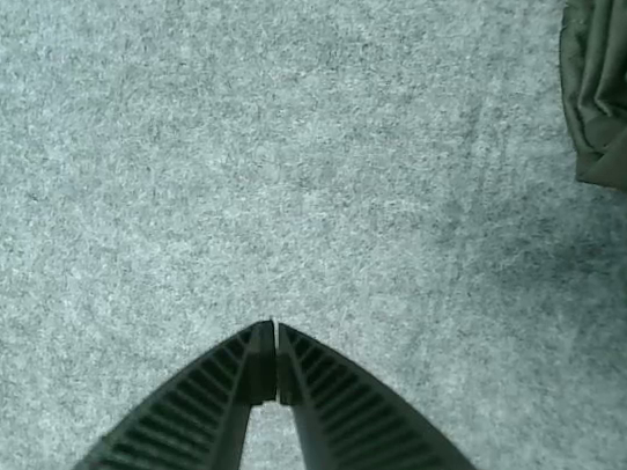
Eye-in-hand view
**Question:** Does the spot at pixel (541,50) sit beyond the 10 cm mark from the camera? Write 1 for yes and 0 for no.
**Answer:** 1

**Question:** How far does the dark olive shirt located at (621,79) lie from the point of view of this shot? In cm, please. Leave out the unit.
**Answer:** 18.1

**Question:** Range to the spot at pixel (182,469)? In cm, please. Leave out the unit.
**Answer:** 8.3

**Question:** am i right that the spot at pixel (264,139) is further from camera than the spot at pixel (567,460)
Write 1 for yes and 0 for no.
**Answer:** 1

